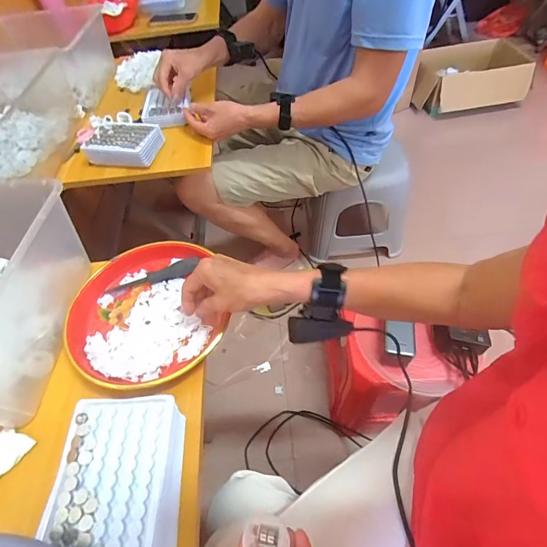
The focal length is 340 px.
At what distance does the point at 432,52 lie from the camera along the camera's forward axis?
5.280 ft

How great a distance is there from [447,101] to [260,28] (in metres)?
1.08

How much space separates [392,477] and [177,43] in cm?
134.8

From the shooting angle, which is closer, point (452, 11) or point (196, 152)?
point (196, 152)

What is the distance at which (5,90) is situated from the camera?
0.76m

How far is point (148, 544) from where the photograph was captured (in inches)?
10.58

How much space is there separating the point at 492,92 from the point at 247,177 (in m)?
1.43

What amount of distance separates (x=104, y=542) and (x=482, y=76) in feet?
6.42

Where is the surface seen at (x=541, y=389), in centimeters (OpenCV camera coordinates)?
(16.6, 7.2, 21.2)

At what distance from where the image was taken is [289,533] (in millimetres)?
247

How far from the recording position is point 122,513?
28.3cm

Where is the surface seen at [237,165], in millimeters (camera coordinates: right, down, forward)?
(-81, -242, 763)

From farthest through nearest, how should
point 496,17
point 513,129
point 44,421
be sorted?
point 496,17, point 513,129, point 44,421

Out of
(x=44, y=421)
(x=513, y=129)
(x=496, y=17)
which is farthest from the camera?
(x=496, y=17)

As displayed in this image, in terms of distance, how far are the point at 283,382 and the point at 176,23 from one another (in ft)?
3.91

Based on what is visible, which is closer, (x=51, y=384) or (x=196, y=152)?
(x=51, y=384)

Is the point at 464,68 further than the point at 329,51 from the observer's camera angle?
Yes

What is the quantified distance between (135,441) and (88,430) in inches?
1.91

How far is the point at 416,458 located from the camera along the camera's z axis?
365 millimetres

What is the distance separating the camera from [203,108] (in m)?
0.68

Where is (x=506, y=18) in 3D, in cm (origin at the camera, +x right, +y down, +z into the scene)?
(140.8, -154.3, 205.9)

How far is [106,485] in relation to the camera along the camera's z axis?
0.975ft

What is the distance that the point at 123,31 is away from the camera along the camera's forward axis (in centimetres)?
110.4
